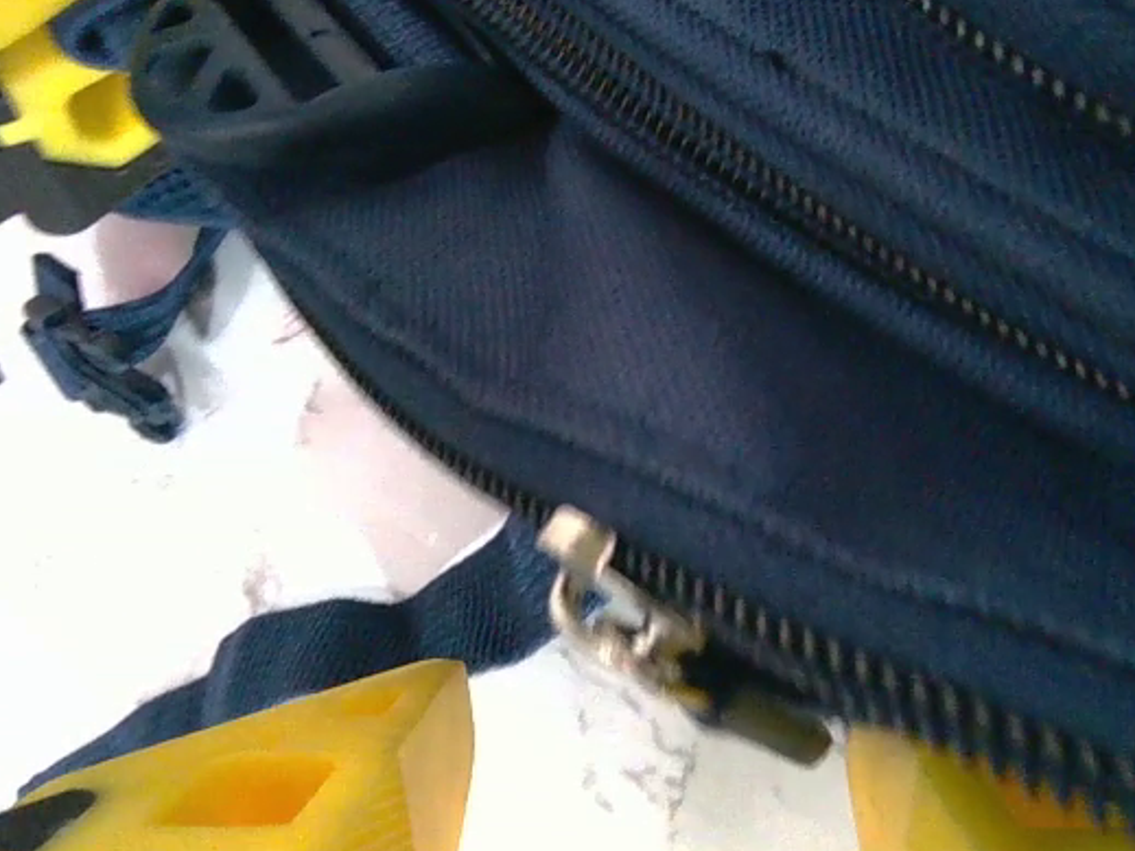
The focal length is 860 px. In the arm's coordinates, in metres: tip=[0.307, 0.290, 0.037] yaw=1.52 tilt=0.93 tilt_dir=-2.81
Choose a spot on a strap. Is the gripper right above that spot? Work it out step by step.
Strap: at (484, 618)
Where the gripper would land: (742, 719)
Error right in the image ≈ -0.041 m
Error up in the image ≈ 0.015 m
Image right, in the arm's axes = (cos(yaw), sin(yaw)) = (cos(1.52), sin(1.52)) = (0.051, 0.999)
Image up, in the arm's axes = (-sin(yaw), cos(yaw)) = (-0.999, 0.051)
Move = error right × image right + error up × image up = -0.041 × (0.051, 0.999) + 0.015 × (-0.999, 0.051) = (-0.017, -0.040) m
Goal = tip + move = (0.307, 0.290) + (-0.017, -0.040) = (0.290, 0.250) m
Distance to move = √((-0.017)² + (-0.040)²) = 0.043 m
Lined up (within 0.02 m)? 0.043 ≥ 0.02, so no
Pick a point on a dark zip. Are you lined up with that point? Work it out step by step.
Dark zip: at (862, 688)
Where the gripper would land: (742, 719)
Error right in the image ≈ 0.029 m
Error up in the image ≈ 0.000 m
Image right, in the arm's axes = (cos(yaw), sin(yaw)) = (cos(1.52), sin(1.52)) = (0.051, 0.999)
Image up, in the arm's axes = (-sin(yaw), cos(yaw)) = (-0.999, 0.051)
Move = error right × image right + error up × image up = 0.029 × (0.051, 0.999) + 0.000 × (-0.999, 0.051) = (0.001, 0.029) m
Goal = tip + move = (0.307, 0.290) + (0.001, 0.029) = (0.308, 0.319) m
Distance to move = √(0.001² + 0.029²) = 0.029 m
Lined up (within 0.02 m)? 0.029 ≥ 0.02, so no
